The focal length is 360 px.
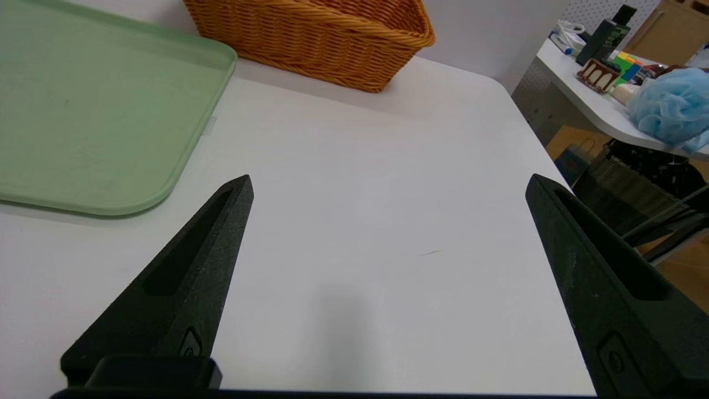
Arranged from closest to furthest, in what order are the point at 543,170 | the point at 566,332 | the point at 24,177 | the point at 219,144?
the point at 24,177 < the point at 566,332 < the point at 219,144 < the point at 543,170

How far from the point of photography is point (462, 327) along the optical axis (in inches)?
9.61

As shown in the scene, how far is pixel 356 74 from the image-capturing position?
0.423 meters

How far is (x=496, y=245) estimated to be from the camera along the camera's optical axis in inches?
12.27

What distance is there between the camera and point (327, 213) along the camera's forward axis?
284 mm

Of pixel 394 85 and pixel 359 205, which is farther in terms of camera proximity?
pixel 394 85

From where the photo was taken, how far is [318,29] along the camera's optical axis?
374mm

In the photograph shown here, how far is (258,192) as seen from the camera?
27.9 cm

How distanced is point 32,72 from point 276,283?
0.926ft

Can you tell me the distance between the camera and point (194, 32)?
16.93 inches

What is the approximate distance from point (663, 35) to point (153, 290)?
276.8 centimetres

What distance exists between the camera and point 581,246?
8.8cm

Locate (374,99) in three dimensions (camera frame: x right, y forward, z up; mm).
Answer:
(21, 437, 125)

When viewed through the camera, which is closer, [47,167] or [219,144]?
[47,167]

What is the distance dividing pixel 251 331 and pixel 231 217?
0.411 feet

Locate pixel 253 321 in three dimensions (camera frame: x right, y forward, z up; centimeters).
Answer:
(-6.0, 20.8, -6.9)

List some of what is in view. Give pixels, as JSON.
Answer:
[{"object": "blue mesh sponge", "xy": [668, 108]}]

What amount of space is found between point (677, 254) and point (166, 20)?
2285 mm
